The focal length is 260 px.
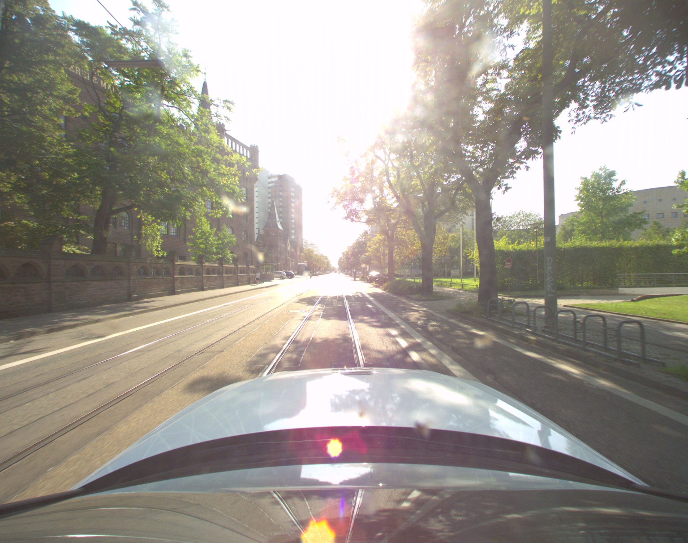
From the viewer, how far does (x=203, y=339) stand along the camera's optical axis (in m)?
5.93

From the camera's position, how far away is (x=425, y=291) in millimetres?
15019

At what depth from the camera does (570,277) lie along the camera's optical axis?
17.4 metres

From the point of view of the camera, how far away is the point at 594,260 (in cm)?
1752

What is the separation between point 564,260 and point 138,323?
23336 mm

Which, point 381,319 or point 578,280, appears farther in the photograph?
point 578,280

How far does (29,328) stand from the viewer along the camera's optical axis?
7198mm

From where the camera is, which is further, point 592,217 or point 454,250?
point 454,250

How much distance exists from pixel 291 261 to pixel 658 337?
7836 cm

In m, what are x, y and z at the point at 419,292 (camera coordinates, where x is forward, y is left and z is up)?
(16.91, -4.63, -1.45)

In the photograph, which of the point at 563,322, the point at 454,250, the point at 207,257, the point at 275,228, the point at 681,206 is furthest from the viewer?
the point at 275,228

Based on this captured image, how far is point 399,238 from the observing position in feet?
80.4

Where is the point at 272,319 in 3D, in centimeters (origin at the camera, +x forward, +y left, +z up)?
(824, 243, -158)

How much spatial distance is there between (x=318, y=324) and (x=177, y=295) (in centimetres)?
1362

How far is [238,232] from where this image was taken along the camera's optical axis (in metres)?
41.6

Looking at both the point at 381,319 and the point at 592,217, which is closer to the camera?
the point at 381,319

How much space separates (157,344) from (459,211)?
14898 mm

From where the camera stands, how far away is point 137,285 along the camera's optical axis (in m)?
13.5

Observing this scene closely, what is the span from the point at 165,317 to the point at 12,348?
12.1 ft

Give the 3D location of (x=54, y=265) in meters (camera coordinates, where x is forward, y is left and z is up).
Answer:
(9.57, 10.96, 0.16)

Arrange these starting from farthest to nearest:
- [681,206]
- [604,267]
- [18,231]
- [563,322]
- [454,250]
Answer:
1. [454,250]
2. [604,267]
3. [18,231]
4. [681,206]
5. [563,322]

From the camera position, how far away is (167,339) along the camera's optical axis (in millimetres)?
6017

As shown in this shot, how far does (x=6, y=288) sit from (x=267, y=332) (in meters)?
9.18
